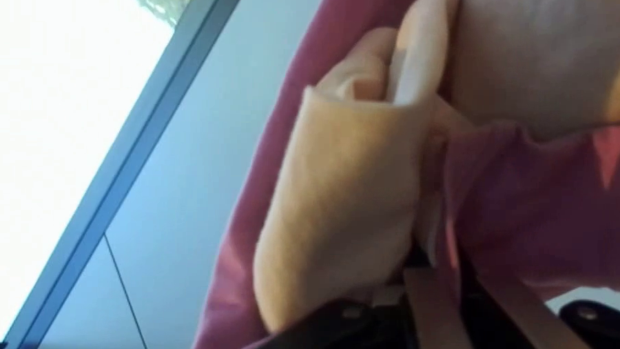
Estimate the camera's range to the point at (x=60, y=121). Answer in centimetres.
154.5
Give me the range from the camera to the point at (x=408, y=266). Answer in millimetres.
149
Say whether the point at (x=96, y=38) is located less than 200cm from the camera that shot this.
yes
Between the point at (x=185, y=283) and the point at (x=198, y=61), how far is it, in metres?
0.579
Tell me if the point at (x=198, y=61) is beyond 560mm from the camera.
yes
